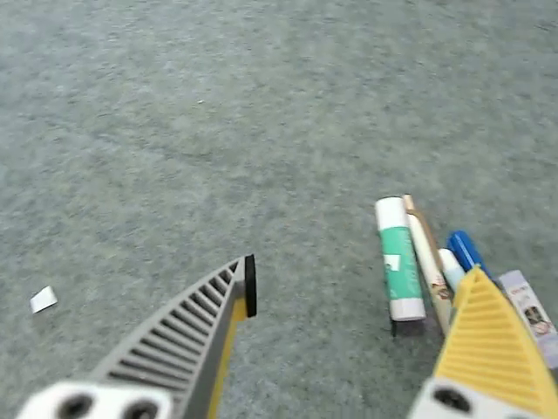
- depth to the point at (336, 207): 29.1 cm
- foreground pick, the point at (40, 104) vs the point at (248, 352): the point at (248, 352)
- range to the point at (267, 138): 31.1 cm
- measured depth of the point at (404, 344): 25.8 cm
